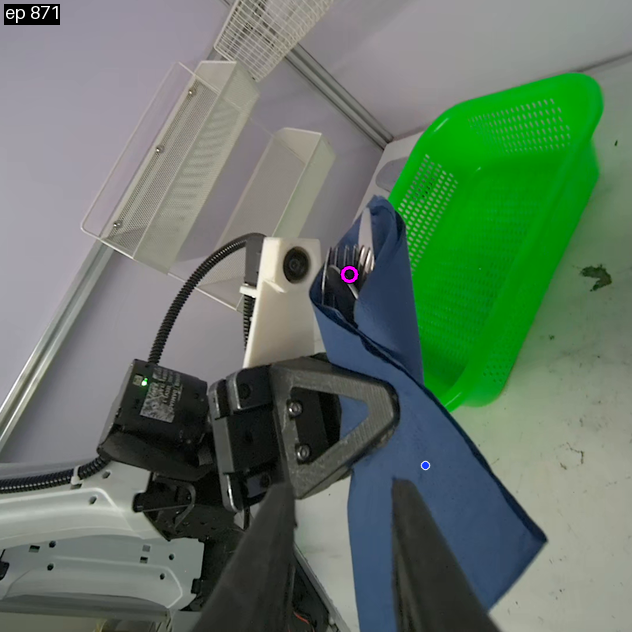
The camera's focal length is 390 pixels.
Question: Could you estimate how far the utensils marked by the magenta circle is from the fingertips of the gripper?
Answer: approx. 11.8 cm

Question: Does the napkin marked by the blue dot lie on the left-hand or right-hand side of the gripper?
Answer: right

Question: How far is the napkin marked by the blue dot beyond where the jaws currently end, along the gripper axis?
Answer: approx. 4.3 cm

